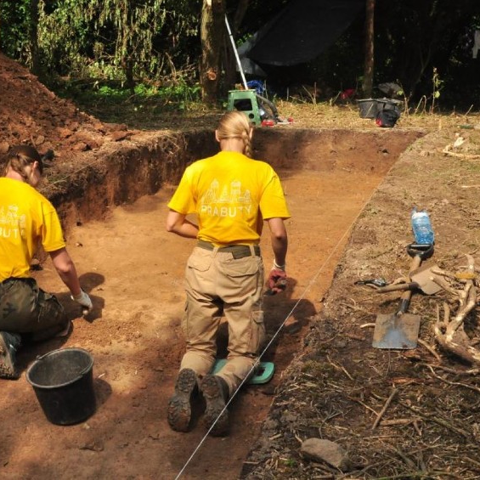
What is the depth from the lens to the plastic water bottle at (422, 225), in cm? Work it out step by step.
Edges: (419, 211), (425, 244)
Real size across the view ~ 28.8 cm
Apparent size = sqrt((425 - 419)**2 + (244 - 211)**2) = 34 px
Focal length ~ 690 px
Distance from the camera = focal length * real size / apparent size = 690 * 28.8 / 34 = 584.5 cm
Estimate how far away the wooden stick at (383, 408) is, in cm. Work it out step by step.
Edges: (396, 387), (372, 429)
Real size across the view ~ 25.2 cm
Apparent size = sqrt((396 - 372)**2 + (429 - 387)**2) = 48 px
Distance from the camera = focal length * real size / apparent size = 690 * 25.2 / 48 = 362.2 cm
